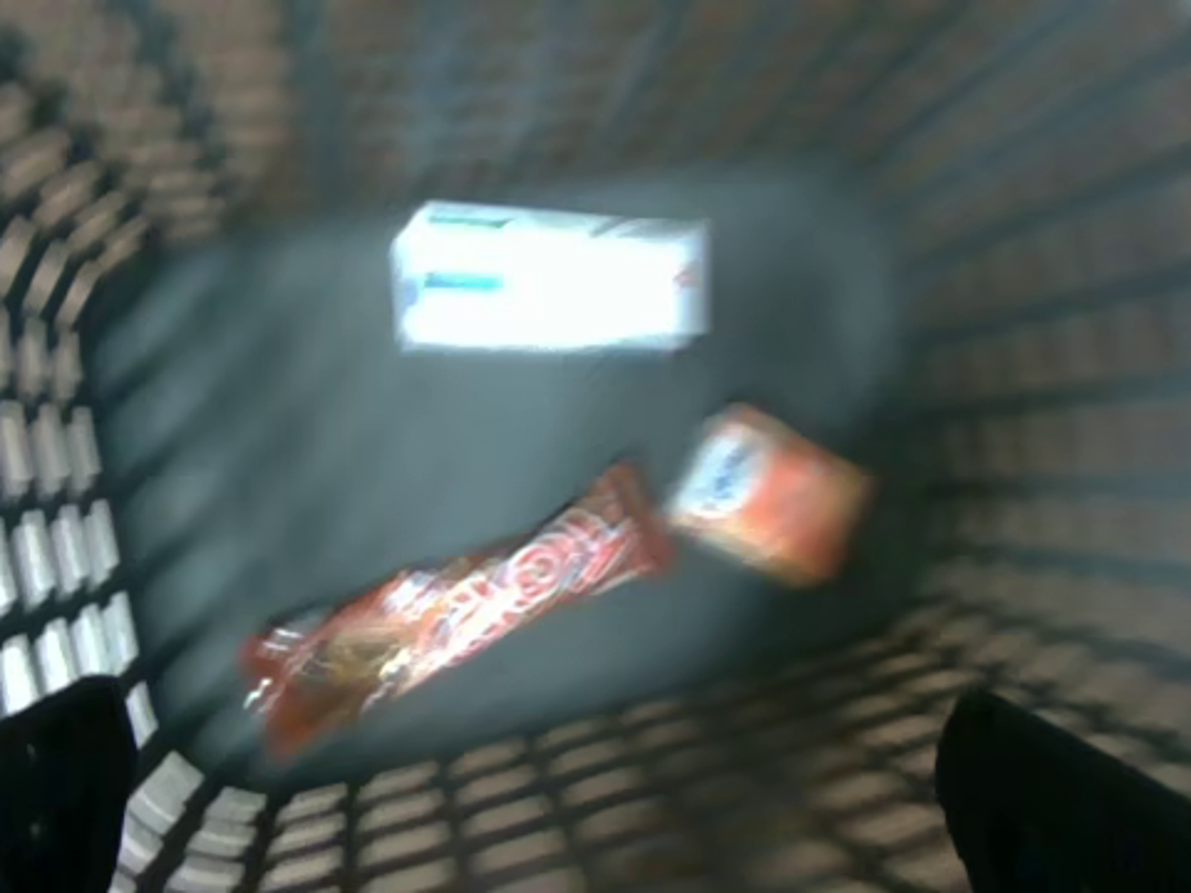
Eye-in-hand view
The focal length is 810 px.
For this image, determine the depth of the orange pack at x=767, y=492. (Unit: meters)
It's 0.358 meters away.
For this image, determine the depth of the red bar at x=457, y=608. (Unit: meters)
It's 0.332 meters away.
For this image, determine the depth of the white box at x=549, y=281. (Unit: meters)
It's 0.352 meters away.
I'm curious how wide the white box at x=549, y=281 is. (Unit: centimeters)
About 6.3 centimeters, judging by the image.
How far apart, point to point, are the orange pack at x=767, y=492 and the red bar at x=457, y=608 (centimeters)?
14.5 centimeters
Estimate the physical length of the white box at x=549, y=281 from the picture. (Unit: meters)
Roughly 0.143 meters.
